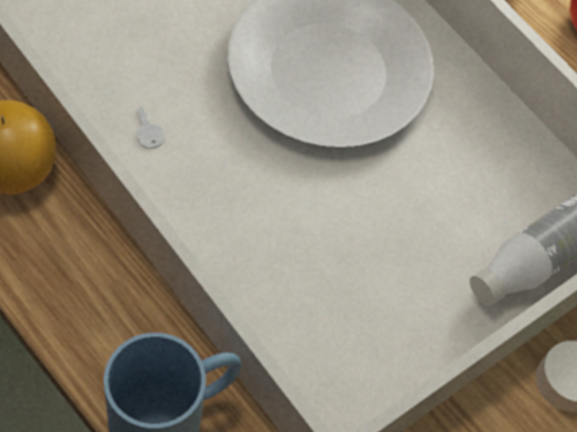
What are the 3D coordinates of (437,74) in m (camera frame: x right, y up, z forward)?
(0.144, 0.136, 1.104)

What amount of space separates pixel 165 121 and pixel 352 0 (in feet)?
0.75

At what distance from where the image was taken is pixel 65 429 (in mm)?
1795

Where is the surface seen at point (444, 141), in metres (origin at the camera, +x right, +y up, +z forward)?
(0.145, 0.069, 1.067)

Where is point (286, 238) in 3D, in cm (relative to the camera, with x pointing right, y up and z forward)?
(-0.2, -2.0, 99.9)

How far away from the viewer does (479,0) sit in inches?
42.38

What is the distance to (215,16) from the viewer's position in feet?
3.64

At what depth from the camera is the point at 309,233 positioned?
1004 millimetres

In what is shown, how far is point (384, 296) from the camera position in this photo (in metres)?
0.98

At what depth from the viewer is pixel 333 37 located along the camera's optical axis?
1107 mm

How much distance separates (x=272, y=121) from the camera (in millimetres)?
1033

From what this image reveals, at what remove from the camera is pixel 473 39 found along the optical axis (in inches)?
43.85

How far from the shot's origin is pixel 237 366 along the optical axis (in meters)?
0.86
